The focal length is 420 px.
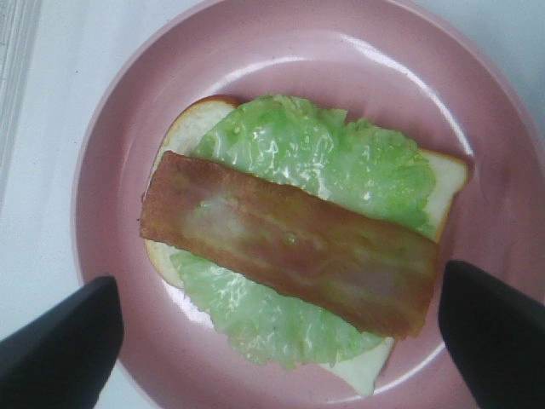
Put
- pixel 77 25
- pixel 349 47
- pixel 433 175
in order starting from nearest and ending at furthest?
pixel 433 175, pixel 349 47, pixel 77 25

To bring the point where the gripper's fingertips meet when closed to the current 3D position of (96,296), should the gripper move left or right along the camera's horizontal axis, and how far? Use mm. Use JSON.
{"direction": "left", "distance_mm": 43}

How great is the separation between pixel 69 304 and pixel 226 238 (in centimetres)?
8.7

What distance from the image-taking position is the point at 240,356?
22.1cm

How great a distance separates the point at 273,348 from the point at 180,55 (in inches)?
5.37

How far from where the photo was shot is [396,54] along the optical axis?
7.10 inches

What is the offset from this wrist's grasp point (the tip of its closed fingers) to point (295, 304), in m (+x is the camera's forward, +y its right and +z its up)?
(0.057, 0.010, -0.017)

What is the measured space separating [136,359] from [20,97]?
160 mm

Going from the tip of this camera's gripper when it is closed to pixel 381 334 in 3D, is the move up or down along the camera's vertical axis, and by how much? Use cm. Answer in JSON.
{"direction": "down", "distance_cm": 2.6}

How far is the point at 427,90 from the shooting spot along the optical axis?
18.1cm

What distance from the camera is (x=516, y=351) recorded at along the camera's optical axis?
0.087 m

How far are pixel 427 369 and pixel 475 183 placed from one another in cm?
8.5

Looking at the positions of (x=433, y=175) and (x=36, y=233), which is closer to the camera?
(x=433, y=175)

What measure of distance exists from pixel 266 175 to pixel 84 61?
0.430 feet

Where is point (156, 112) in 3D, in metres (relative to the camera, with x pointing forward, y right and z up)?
(0.209, -0.057, 0.037)

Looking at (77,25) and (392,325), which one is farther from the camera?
(77,25)

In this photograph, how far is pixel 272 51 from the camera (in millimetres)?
196

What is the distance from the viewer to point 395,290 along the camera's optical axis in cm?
16.7

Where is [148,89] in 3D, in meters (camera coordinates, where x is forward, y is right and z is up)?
(0.202, -0.058, 0.047)

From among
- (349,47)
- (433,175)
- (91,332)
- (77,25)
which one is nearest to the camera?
(91,332)

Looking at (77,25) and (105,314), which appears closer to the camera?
(105,314)

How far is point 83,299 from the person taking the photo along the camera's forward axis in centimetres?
10.0

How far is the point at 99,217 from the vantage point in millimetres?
210

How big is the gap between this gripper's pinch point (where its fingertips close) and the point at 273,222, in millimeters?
59

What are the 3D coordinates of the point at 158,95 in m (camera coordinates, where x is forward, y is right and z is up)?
(0.205, -0.054, 0.045)

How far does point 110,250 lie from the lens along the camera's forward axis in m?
0.214

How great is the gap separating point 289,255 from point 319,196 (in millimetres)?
27
